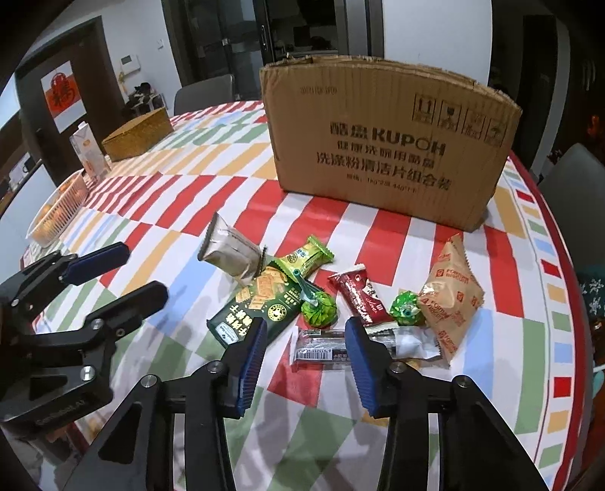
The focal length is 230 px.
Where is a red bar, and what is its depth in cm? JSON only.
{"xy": [359, 295], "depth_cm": 16.4}
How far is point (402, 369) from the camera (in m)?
0.07
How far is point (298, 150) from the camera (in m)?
0.21
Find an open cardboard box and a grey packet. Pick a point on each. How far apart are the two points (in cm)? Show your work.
Open cardboard box: pixel (386, 151), depth ≈ 18.0 cm
Grey packet: pixel (231, 253), depth ≈ 17.9 cm
Gap across the image ≈ 15.7 cm
Depth gap = 18.0 − 17.9 = 0.1 cm
Distance = √(gap across the image² + depth gap²) = √(15.7² + 0.1²) = 15.7 cm
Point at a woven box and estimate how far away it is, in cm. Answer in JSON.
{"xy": [138, 132], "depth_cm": 44.5}
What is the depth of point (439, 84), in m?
0.11
